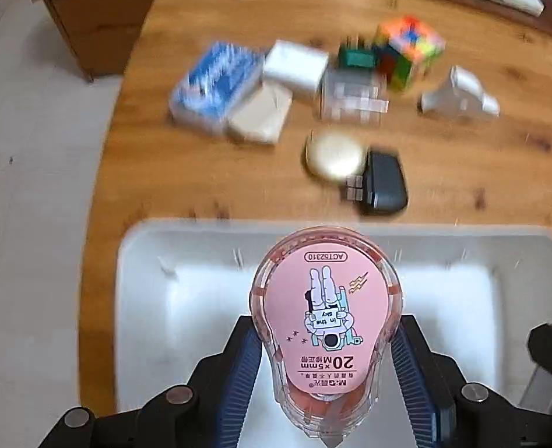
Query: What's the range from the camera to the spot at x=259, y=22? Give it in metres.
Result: 0.371 m.
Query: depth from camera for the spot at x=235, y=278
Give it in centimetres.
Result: 27.7 cm.
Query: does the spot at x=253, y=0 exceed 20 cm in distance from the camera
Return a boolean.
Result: True
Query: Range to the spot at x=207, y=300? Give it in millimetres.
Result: 272 mm.
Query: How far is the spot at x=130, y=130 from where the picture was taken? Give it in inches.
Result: 12.7 in.
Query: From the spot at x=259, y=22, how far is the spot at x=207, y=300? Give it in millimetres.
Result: 310 mm.
